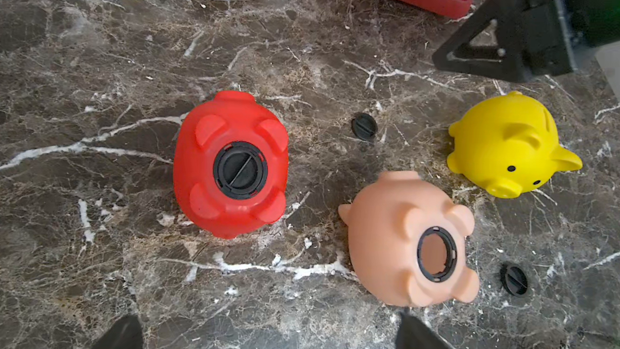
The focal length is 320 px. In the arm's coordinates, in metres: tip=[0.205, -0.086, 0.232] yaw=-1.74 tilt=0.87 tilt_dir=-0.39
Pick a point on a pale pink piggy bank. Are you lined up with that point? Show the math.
Pale pink piggy bank: at (409, 230)
Going straight down, the gripper lands at: (208, 302)
Offset right in the picture ≈ 0.156 m
Offset up in the picture ≈ 0.053 m
Picture right, in the arm's axes = (cos(yaw), sin(yaw)) = (cos(-1.74), sin(-1.74)) = (-0.168, -0.986)
Picture up, in the arm's axes = (-sin(yaw), cos(yaw)) = (0.986, -0.168)
Move = offset right × picture right + offset up × picture up = 0.156 × (-0.168, -0.986) + 0.053 × (0.986, -0.168) = (0.026, -0.163) m
New position = tip + move = (0.205, -0.086) + (0.026, -0.163) = (0.231, -0.249) m
Length of the move = √(0.026² + (-0.163)²) = 0.165 m
Lined up (within 0.02 m)? 0.165 ≥ 0.02, so no
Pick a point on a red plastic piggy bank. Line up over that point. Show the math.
Red plastic piggy bank: at (230, 170)
Going straight down, the gripper lands at: (208, 302)
Offset right in the picture ≈ 0.004 m
Offset up in the picture ≈ 0.092 m
Picture right, in the arm's axes = (cos(yaw), sin(yaw)) = (cos(-1.74), sin(-1.74)) = (-0.168, -0.986)
Picture up, in the arm's axes = (-sin(yaw), cos(yaw)) = (0.986, -0.168)
Move = offset right × picture right + offset up × picture up = 0.004 × (-0.168, -0.986) + 0.092 × (0.986, -0.168) = (0.090, -0.019) m
New position = tip + move = (0.205, -0.086) + (0.090, -0.019) = (0.295, -0.105) m
Length of the move = √(0.090² + (-0.019)²) = 0.092 m
Lined up to begin with (within 0.02 m)? 0.092 ≥ 0.02, so no
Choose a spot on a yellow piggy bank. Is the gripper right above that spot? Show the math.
Yellow piggy bank: at (510, 155)
Going straight down, the gripper lands at: (208, 302)
Offset right in the picture ≈ 0.315 m
Offset up in the picture ≈ 0.138 m
Picture right, in the arm's axes = (cos(yaw), sin(yaw)) = (cos(-1.74), sin(-1.74)) = (-0.168, -0.986)
Picture up, in the arm's axes = (-sin(yaw), cos(yaw)) = (0.986, -0.168)
Move = offset right × picture right + offset up × picture up = 0.315 × (-0.168, -0.986) + 0.138 × (0.986, -0.168) = (0.083, -0.334) m
New position = tip + move = (0.205, -0.086) + (0.083, -0.334) = (0.288, -0.420) m
Length of the move = √(0.083² + (-0.334)²) = 0.344 m
Lined up (within 0.02 m)? 0.344 ≥ 0.02, so no
